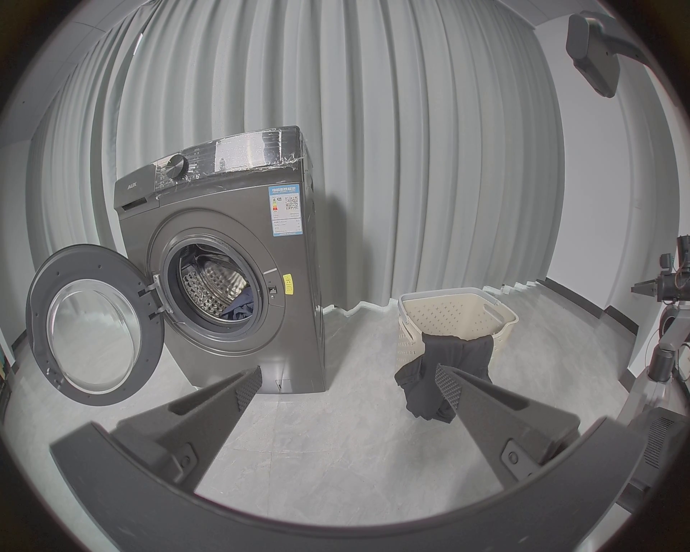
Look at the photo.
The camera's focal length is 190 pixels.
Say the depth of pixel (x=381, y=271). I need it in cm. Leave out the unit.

110.2

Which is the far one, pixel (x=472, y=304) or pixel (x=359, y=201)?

pixel (x=359, y=201)

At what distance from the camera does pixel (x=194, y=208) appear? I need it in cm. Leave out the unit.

35.3

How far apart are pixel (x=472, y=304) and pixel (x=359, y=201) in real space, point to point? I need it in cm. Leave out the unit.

74.0

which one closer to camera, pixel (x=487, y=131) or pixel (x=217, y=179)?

pixel (x=217, y=179)

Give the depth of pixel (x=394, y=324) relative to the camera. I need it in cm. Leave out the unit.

104.5

